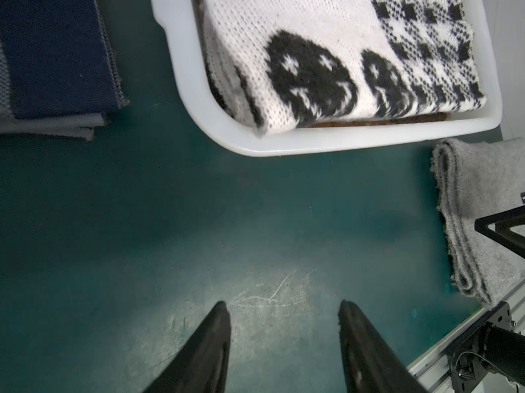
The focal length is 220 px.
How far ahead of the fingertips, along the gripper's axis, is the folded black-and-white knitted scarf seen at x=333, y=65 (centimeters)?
11.4 centimeters.
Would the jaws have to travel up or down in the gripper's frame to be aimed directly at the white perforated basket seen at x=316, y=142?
Up.
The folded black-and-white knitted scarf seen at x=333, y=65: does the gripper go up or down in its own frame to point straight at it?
Up.
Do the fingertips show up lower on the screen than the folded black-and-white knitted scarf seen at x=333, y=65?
Yes.
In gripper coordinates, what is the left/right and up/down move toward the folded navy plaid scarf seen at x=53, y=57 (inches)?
6.0 inches left / 3.8 inches up.
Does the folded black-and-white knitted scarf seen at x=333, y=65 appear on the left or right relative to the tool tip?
Right.
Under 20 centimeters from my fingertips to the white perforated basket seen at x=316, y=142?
Yes.
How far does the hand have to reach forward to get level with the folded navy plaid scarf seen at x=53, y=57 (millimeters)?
103 millimeters.
